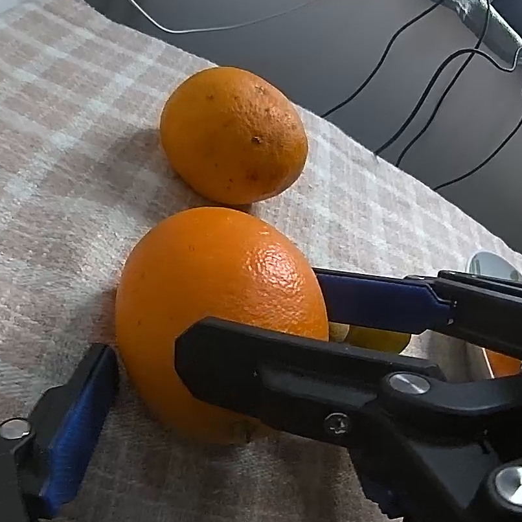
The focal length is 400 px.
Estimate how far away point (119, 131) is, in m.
0.200
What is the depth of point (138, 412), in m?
0.118
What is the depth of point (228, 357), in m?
0.078
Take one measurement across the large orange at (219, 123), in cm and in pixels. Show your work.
Actual size: about 7.0 cm
Endpoints: (180, 84), (285, 189)
Size in pixels = sqrt((285 - 180)^2 + (189 - 84)^2) = 148 px
